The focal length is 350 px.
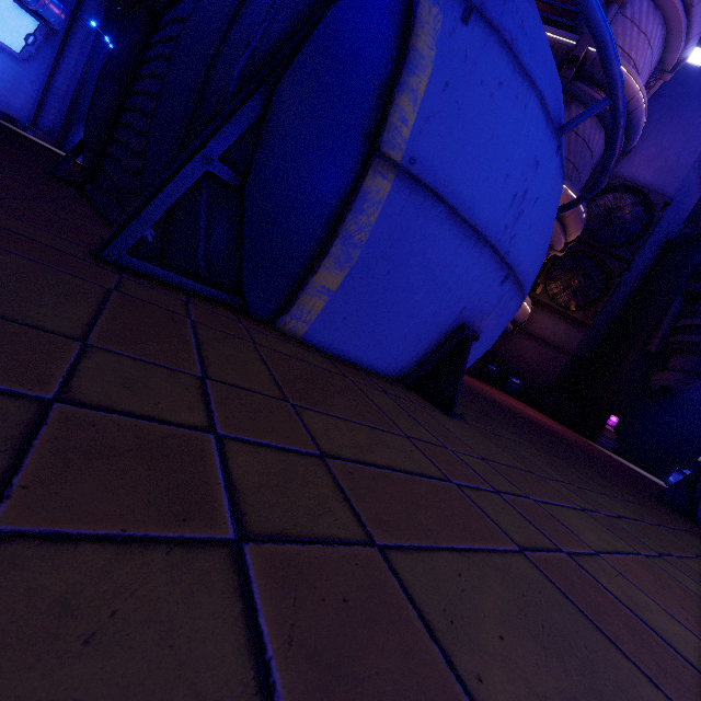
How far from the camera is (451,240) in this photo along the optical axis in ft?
10.7

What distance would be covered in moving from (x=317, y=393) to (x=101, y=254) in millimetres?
1817

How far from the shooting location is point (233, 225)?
313 cm

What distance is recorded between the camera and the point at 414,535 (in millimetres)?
1221

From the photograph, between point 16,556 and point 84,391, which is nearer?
point 16,556

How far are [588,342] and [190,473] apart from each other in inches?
1068

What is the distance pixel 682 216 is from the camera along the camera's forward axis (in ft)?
73.8

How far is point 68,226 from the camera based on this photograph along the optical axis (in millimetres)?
2975

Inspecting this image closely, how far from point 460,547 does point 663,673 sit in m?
0.77

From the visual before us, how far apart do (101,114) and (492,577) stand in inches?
302

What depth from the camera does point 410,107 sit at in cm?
279

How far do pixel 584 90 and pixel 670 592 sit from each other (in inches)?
735

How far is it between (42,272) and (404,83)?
2769 millimetres

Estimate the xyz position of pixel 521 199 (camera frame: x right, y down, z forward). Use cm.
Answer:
(173, -152, 354)

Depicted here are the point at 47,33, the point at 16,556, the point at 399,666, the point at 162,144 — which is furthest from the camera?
the point at 47,33

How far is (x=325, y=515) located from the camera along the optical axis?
3.51 feet

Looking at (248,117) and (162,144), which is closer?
(248,117)

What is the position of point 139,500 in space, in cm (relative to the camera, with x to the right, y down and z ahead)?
(-47, 33, 78)

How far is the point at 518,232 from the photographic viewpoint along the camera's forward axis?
371 centimetres

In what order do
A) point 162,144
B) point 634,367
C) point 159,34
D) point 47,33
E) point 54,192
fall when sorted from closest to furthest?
point 162,144, point 54,192, point 159,34, point 634,367, point 47,33

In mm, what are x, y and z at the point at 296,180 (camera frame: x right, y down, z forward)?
(-435, -1367, 2812)

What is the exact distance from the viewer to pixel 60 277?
178 cm

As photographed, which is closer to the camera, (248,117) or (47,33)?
(248,117)
